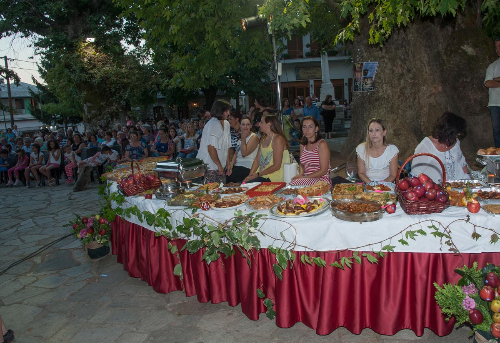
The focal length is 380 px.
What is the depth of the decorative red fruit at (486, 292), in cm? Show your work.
Endpoints: (487, 285), (487, 301)
Real size ≈ 8.9 cm
Apparent size = 301 − 285 = 16 px
Depth = focal length × real size ÷ apparent size = 380 × 8.9 ÷ 16 = 211.4 cm
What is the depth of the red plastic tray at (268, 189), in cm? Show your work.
Endpoints: (246, 192), (285, 185)
Real size ≈ 38.2 cm
Apparent size = √((285 − 246)² + (192 − 185)²) = 40 px
Depth = focal length × real size ÷ apparent size = 380 × 38.2 ÷ 40 = 362.9 cm
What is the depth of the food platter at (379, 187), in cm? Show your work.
Endpoints: (364, 186), (394, 187)
Real size ≈ 27.8 cm
Apparent size = √((394 − 364)² + (187 − 186)²) = 30 px
Depth = focal length × real size ÷ apparent size = 380 × 27.8 ÷ 30 = 352.1 cm
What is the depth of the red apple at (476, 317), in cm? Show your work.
Endpoints: (475, 308), (475, 325)
Real size ≈ 9.5 cm
Apparent size = 325 − 308 = 17 px
Depth = focal length × real size ÷ apparent size = 380 × 9.5 ÷ 17 = 212.4 cm
